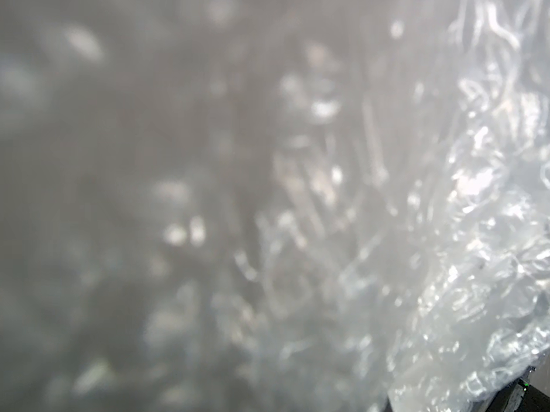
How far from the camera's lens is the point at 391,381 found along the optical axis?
81mm

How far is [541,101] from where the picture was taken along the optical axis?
0.185ft

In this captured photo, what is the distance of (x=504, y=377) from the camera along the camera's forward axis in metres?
0.099

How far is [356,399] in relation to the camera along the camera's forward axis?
7.4cm
